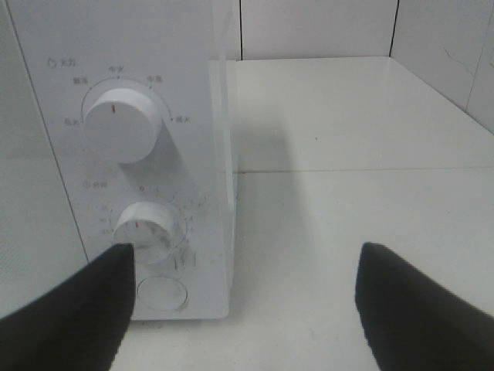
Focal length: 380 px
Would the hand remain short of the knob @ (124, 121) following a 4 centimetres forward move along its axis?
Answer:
yes
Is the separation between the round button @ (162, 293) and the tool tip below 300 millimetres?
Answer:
yes
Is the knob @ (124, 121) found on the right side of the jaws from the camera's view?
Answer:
no
